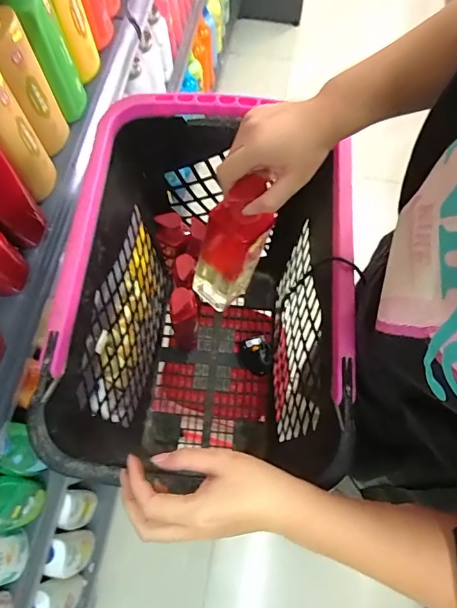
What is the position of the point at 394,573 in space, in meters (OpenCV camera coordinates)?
(0.130, 0.212, 0.320)

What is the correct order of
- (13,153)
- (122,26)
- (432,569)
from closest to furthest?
1. (432,569)
2. (13,153)
3. (122,26)

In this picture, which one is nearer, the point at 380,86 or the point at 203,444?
the point at 380,86

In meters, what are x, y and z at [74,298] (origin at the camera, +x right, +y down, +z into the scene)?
(-0.203, -0.006, 0.555)

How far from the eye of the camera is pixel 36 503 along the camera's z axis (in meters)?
0.777

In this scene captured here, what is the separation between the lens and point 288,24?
81.77 inches

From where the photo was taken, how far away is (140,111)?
0.671 meters

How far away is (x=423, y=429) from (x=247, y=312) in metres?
0.671

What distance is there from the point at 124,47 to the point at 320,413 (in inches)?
30.95

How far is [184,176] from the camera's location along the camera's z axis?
2.623 feet

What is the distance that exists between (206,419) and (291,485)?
0.579 meters

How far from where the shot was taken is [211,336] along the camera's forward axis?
0.986m

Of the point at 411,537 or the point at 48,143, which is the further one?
the point at 48,143

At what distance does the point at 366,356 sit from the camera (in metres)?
0.489

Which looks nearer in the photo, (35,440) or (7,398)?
(35,440)

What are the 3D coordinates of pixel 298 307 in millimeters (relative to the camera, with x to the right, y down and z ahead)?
(121, 8, 746)

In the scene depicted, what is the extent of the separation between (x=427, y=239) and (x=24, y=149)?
1.880ft

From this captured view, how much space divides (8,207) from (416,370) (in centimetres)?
59.8

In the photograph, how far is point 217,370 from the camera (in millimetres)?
954

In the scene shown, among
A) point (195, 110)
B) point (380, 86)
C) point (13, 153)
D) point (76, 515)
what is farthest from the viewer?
point (76, 515)

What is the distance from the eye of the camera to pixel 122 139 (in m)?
0.703

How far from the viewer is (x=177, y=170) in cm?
78.4

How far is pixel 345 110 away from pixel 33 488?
2.621ft
